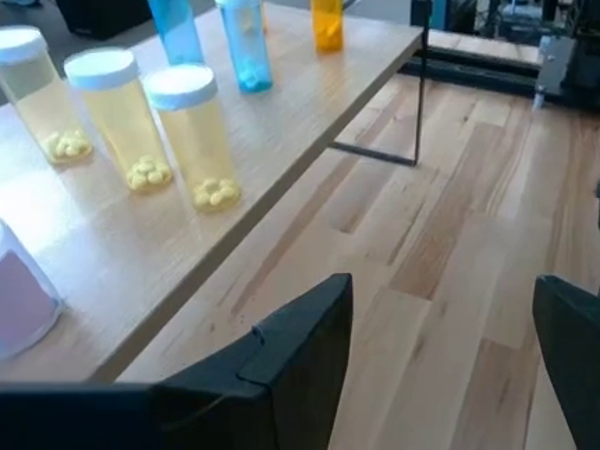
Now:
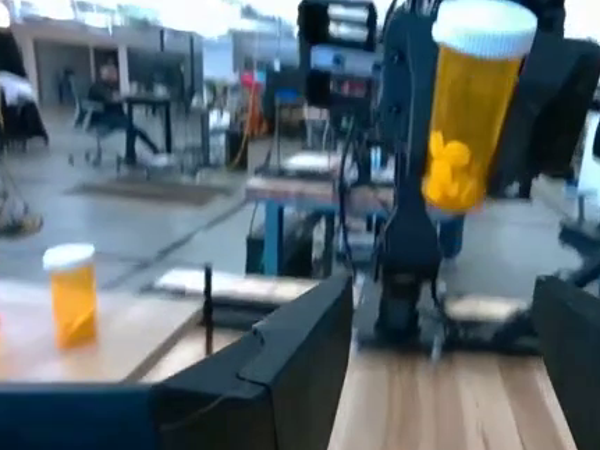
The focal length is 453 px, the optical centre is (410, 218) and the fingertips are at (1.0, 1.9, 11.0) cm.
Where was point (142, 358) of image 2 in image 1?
[379, 73]
